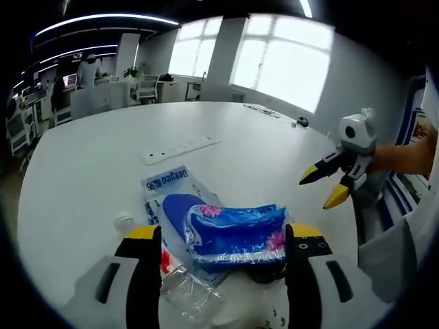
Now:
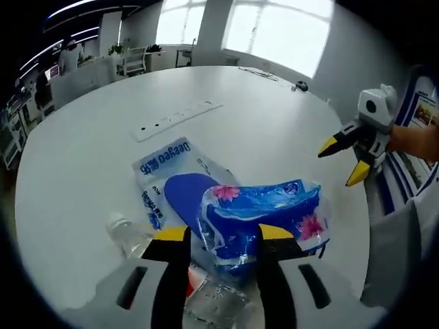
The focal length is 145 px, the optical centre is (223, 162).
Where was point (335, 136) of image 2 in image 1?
[316, 164]
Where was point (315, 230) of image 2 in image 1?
[281, 244]
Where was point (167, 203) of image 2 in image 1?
[164, 213]
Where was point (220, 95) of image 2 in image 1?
[221, 132]
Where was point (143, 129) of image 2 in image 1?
[151, 155]
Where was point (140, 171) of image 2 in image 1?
[146, 187]
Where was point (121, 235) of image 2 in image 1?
[124, 228]
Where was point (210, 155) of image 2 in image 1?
[204, 182]
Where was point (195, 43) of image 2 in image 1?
[205, 76]
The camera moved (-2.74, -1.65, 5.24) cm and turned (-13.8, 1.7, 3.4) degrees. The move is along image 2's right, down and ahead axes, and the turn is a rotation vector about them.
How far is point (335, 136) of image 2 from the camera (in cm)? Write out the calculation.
In image 1: (316, 164)
Lens distortion: too large to triangulate
Estimated depth: about 20.9 cm
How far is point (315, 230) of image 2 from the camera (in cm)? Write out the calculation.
In image 1: (281, 244)
Lens distortion: too large to triangulate
Estimated depth: about 12.6 cm
